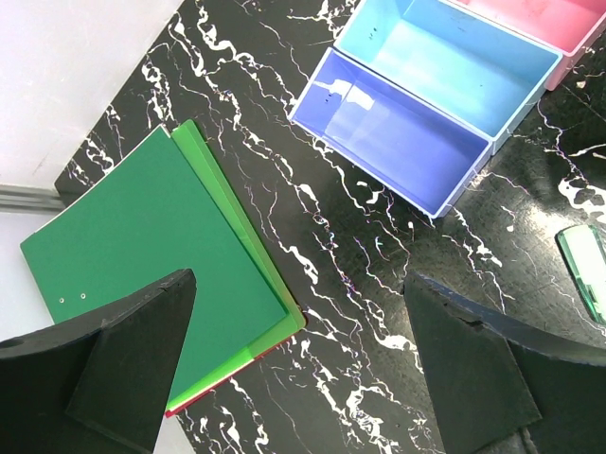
What's the horizontal offset of the blue bin at (483, 73) from the tool tip in this view in mm?
=> right 170
Please estimate how far the green binder at (148, 222) lies ahead of the gripper tips along its pointing axis. I need it in mm. Number only.
=> 242
Estimate the straight-line distance from the gripper tips to the green highlighter at (579, 241). I need it in mm. Number only.
=> 280
Could you work out how far sideways the hand must move to line up with the green binder at (148, 222) in mm?
=> left 208
Along the approach axis only, how far from the fingertips to the blue bin at (483, 73) in mm? Number only.
=> 257
